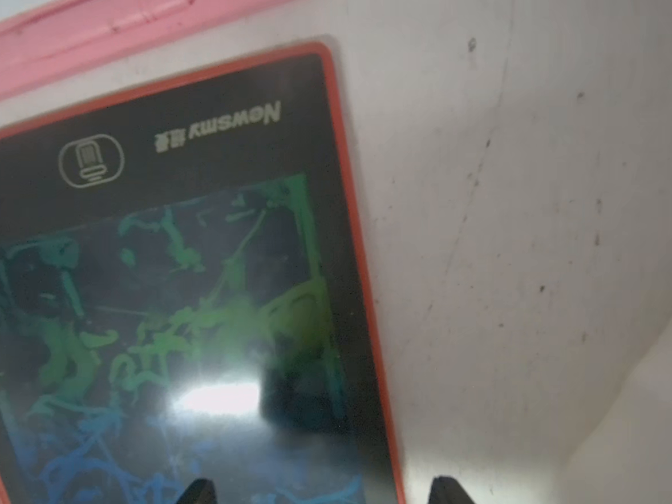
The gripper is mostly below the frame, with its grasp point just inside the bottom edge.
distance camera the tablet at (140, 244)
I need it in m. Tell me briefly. Around 0.108 m.
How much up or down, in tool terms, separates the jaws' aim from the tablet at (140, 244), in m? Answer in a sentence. The tablet at (140, 244) is 0.047 m up.
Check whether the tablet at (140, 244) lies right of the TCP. No
